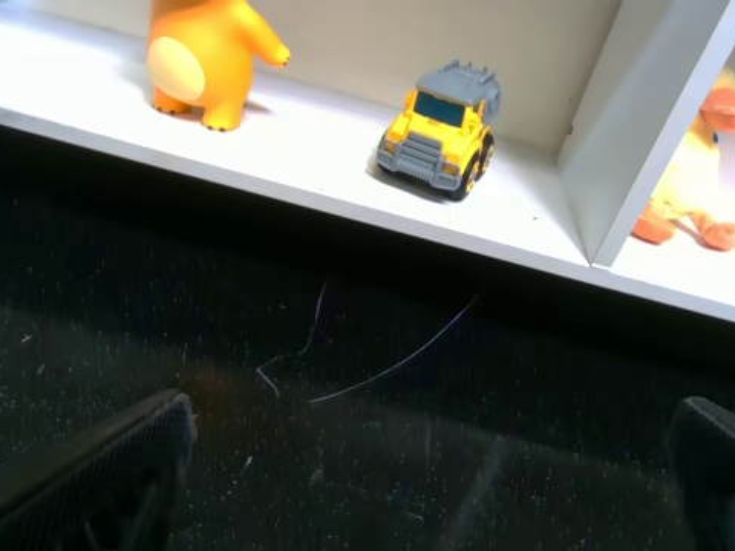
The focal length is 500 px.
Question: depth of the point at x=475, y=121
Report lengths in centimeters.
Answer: That's 30.6 centimeters.

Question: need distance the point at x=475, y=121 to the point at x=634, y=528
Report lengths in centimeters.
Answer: They're about 25.1 centimeters apart.

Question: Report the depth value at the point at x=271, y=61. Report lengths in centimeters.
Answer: Roughly 32.9 centimeters.

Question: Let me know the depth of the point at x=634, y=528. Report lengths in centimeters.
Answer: About 25.5 centimeters.

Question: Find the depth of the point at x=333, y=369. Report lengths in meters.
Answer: It's about 0.309 meters away.

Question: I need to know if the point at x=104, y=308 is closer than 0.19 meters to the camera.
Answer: no

